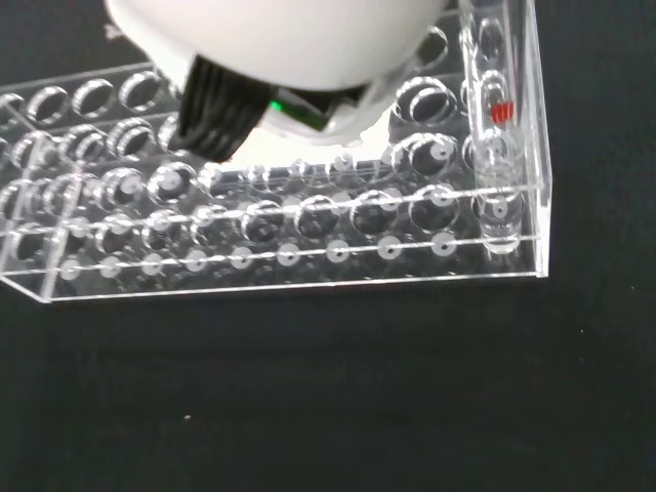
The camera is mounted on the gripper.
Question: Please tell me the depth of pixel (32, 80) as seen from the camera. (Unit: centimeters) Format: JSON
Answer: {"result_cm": 40.2}

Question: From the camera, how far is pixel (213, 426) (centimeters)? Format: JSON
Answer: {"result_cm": 26.5}

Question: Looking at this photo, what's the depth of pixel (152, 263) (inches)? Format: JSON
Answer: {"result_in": 12.1}

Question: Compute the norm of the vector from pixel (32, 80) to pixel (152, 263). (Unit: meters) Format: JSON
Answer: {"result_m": 0.181}

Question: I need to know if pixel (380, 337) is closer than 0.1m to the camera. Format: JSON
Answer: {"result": false}

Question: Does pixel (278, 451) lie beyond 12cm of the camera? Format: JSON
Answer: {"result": true}

